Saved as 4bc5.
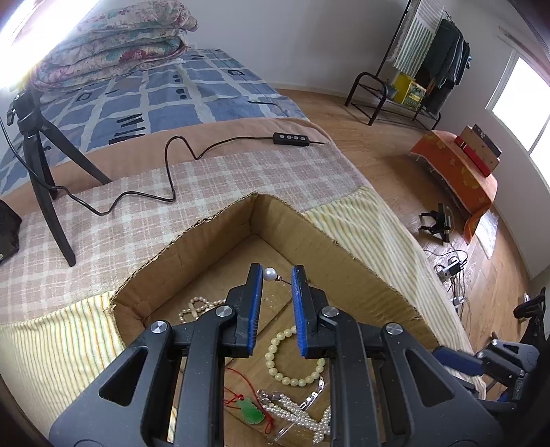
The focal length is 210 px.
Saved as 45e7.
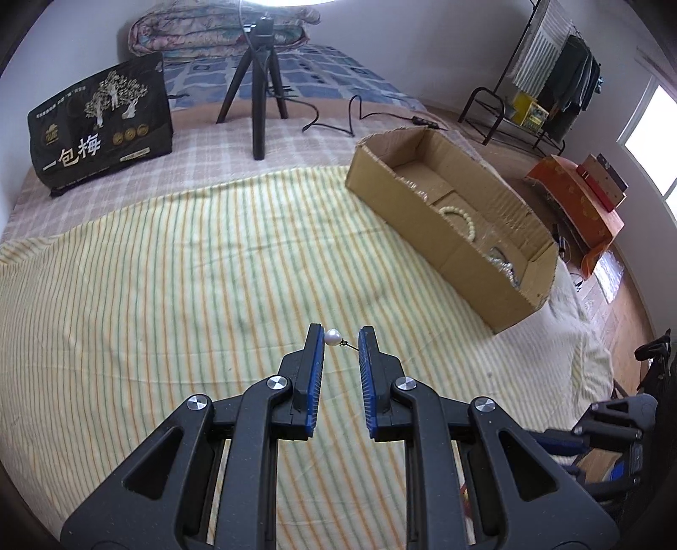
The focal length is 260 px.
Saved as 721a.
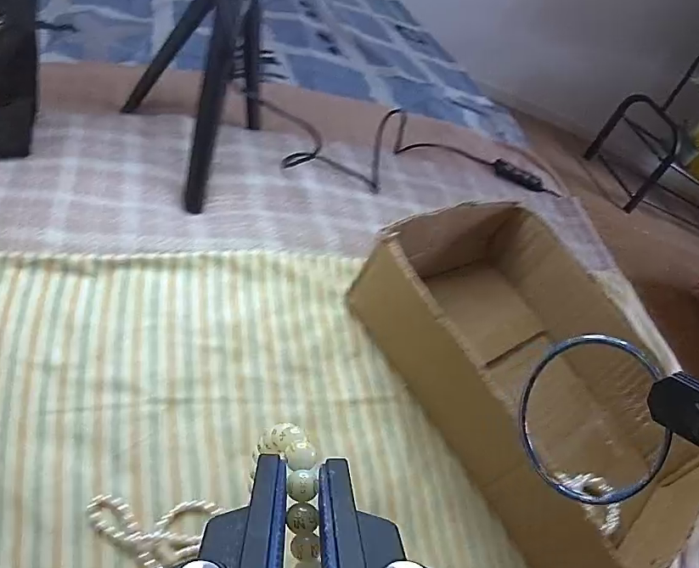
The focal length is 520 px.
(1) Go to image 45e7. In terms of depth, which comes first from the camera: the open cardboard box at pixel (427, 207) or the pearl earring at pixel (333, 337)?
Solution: the pearl earring
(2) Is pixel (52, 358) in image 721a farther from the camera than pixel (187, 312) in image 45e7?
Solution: yes
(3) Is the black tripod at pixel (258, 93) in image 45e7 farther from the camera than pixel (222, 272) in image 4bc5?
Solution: yes
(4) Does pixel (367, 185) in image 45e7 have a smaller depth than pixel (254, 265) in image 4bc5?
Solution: no
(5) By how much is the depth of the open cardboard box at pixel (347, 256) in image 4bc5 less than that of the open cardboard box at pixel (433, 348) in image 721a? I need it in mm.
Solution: 105 millimetres
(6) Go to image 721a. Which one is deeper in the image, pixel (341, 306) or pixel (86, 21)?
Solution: pixel (86, 21)
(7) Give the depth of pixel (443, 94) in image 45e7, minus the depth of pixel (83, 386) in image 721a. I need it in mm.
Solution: 1399 millimetres
